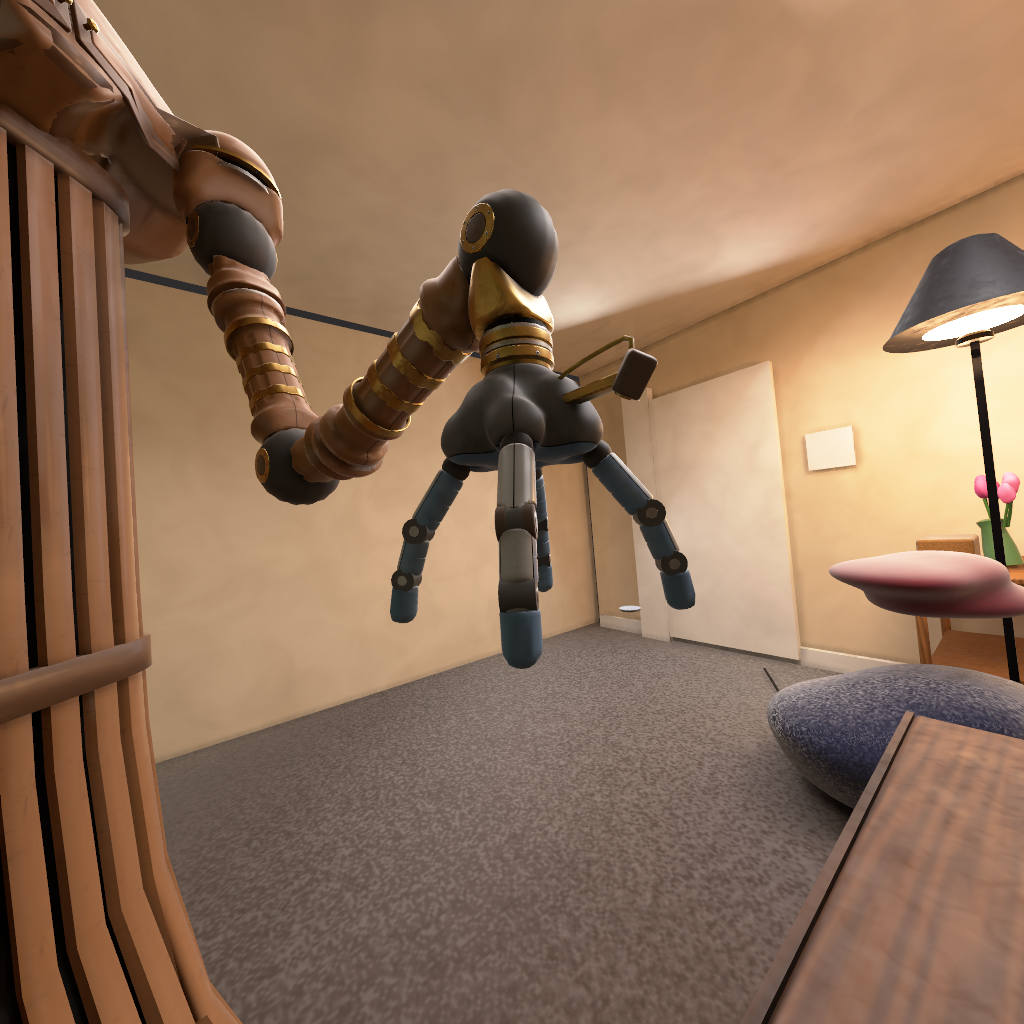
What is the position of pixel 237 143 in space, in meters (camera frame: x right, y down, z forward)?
(-0.446, -0.599, 0.651)

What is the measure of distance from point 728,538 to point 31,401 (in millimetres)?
3484

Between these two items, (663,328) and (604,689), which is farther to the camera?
(663,328)

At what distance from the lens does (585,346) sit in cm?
362.9

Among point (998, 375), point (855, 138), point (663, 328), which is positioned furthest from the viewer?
point (663, 328)

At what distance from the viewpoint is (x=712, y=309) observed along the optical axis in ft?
10.302

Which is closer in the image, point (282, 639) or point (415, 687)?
point (282, 639)

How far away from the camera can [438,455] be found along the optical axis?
11.062 feet

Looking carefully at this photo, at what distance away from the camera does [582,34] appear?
4.243 ft

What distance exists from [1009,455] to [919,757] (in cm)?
257.5

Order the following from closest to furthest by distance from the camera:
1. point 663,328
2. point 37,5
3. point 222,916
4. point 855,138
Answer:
1. point 37,5
2. point 222,916
3. point 855,138
4. point 663,328

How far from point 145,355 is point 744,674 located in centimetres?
420.2

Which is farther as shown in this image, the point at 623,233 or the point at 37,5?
the point at 623,233

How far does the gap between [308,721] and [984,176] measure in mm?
4780

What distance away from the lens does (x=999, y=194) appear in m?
2.076

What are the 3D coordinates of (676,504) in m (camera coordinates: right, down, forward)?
(1.413, -0.064, 3.438)

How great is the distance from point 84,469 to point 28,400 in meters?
0.094

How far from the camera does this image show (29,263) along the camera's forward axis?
49.5 cm

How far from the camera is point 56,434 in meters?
0.508

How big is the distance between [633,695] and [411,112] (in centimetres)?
307.6

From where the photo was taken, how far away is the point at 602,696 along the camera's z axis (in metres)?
2.564

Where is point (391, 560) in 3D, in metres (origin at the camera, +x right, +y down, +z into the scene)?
(-0.921, 0.371, 3.059)

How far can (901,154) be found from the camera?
6.057 ft
